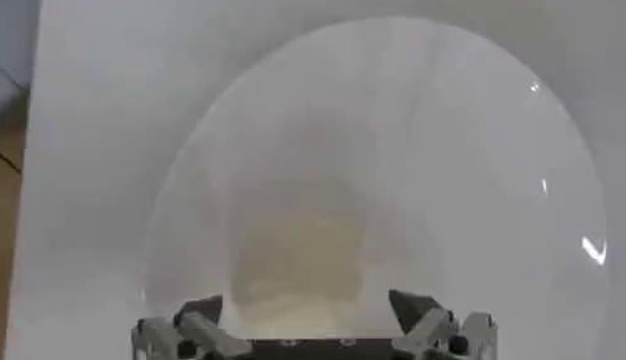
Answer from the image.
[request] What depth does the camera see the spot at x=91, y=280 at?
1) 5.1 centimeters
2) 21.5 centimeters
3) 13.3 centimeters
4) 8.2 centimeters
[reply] 2
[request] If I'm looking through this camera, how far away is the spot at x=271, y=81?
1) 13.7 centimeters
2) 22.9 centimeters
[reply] 2
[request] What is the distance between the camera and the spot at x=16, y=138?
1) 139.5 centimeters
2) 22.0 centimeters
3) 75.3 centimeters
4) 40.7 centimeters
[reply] 3
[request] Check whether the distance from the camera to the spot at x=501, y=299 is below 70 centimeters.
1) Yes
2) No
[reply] 1
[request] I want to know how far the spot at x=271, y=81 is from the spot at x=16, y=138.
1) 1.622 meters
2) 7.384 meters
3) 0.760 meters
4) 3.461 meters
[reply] 3
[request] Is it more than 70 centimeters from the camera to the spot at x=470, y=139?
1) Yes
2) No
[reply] 2
